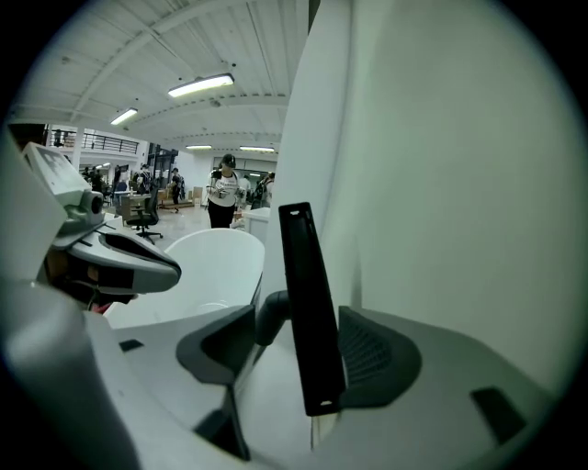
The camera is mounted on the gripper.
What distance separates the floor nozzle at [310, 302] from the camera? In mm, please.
138 millimeters or so.
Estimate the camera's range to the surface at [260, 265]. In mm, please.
It's 868 millimeters away.
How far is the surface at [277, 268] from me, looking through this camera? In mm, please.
It's about 485 millimeters away.
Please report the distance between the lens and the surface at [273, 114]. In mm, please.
Close to 2480 millimeters.
